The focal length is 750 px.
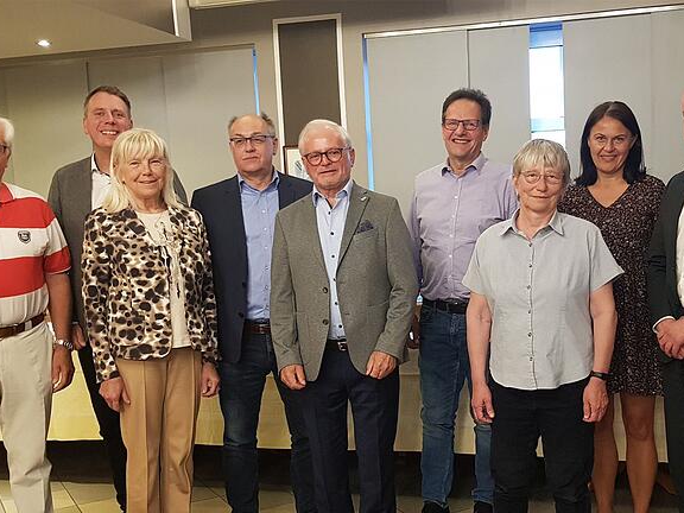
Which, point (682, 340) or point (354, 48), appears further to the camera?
point (354, 48)

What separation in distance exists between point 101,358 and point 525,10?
14.4 feet

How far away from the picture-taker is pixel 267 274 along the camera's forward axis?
294cm

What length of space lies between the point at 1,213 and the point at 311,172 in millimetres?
1173

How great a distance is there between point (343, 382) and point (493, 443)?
1.86 feet

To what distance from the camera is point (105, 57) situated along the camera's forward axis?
6.41m

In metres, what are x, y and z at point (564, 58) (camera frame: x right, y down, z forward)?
(1.70, -1.51, 5.67)

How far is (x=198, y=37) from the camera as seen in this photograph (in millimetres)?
6207

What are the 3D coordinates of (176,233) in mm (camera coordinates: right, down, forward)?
(-591, -83, 2666)

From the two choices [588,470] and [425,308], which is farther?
[425,308]

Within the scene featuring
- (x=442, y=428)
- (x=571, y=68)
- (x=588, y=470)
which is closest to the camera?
(x=588, y=470)

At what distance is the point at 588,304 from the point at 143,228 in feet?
5.08

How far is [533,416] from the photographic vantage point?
252 centimetres

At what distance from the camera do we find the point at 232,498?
3.01 meters

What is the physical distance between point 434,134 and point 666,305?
353cm

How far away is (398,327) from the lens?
2632 mm

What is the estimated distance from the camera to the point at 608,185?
113 inches

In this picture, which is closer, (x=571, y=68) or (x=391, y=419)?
(x=391, y=419)

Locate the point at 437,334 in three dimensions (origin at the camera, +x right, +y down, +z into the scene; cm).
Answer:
(40, 32, 309)

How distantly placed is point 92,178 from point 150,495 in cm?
132

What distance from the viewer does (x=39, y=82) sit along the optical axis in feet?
21.5

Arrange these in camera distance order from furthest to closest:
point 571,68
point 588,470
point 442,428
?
point 571,68
point 442,428
point 588,470

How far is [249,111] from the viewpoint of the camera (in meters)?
6.27
